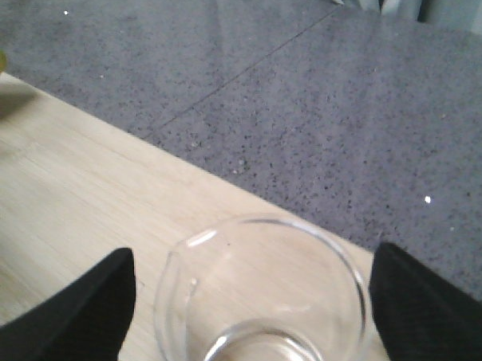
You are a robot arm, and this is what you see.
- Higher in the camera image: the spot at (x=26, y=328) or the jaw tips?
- The jaw tips.
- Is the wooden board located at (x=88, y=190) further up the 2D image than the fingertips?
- Yes.
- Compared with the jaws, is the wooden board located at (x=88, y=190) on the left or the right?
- Left.
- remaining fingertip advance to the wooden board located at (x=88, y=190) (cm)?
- 8.7 centimetres.
